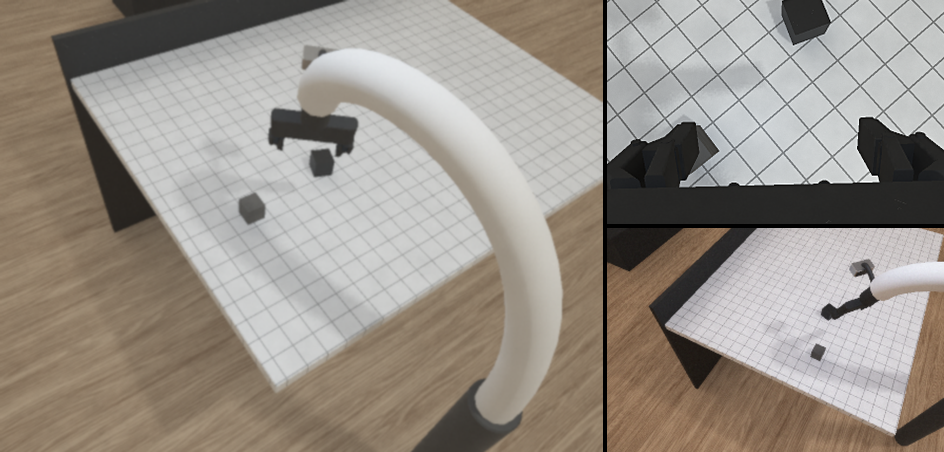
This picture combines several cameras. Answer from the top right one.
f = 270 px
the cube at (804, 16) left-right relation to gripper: right
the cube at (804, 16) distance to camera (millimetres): 308
